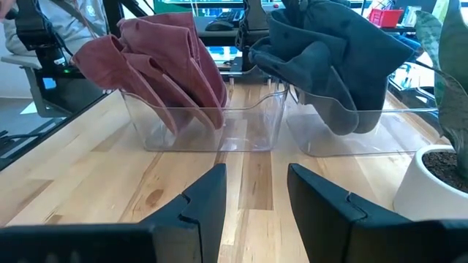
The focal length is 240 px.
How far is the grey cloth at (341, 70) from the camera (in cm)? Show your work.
Physical size ~ 19.4 cm
Edges: (269, 22), (384, 98)
Size in the image = sqrt((384 - 269)**2 + (98 - 22)**2) = 138 px
Distance from the camera = focal length * physical size / size in the image = 240 * 19.4 / 138 = 33.7 cm
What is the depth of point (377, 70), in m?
0.30
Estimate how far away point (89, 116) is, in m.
0.51
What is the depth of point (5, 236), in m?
0.03
